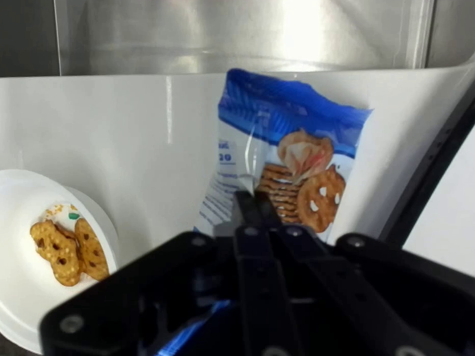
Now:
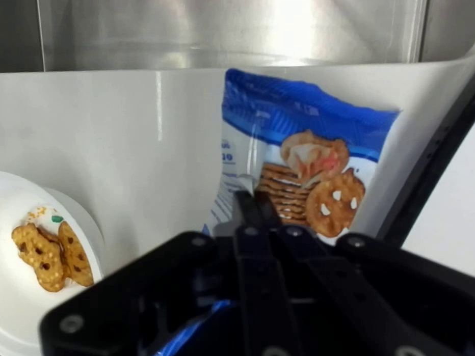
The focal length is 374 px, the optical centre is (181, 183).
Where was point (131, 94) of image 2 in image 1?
[145, 98]
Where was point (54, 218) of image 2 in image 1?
[71, 215]
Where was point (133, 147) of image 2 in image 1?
[146, 149]
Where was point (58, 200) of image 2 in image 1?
[77, 198]
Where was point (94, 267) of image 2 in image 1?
[110, 262]
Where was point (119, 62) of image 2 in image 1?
[132, 66]
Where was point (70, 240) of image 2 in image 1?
[86, 236]
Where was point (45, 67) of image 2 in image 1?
[61, 72]
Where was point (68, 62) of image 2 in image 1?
[83, 66]
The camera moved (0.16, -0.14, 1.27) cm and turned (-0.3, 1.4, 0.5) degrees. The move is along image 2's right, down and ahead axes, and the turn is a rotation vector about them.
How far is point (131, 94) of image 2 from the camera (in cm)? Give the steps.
In image 1: (145, 98)
Lens distortion: small
With the camera's turn undone = (145, 98) rotated by (0.3, -1.4, -0.5) degrees = (135, 96)
Parallax in x = 135 − 131 = 4 px, too small to triangulate
Depth ≈ 27.2 cm
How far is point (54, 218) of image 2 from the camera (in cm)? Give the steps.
In image 1: (71, 215)
Lens distortion: small
With the camera's turn undone = (71, 215) rotated by (0.3, -1.4, -0.5) degrees = (61, 214)
Parallax in x = 61 − 54 = 7 px, too small to triangulate
Depth ≈ 31.5 cm
